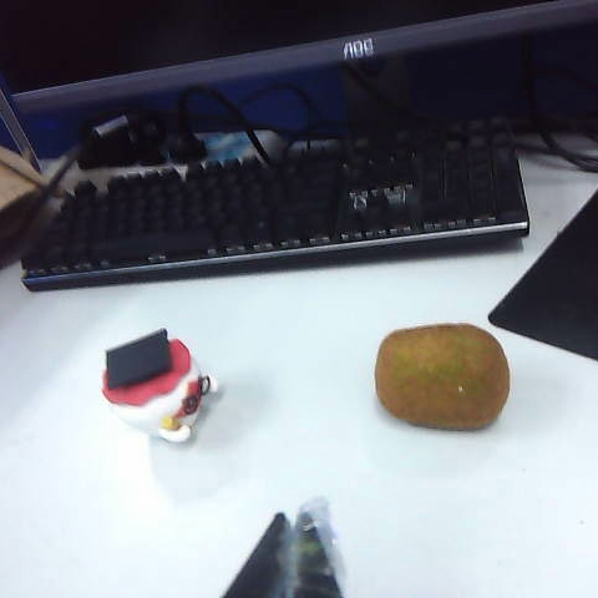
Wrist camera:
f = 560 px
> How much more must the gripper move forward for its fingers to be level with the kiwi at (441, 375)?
About 15.9 cm
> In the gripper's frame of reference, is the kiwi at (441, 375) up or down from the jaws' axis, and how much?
9.9 cm down
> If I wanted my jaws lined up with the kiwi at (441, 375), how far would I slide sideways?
5.4 cm to the right
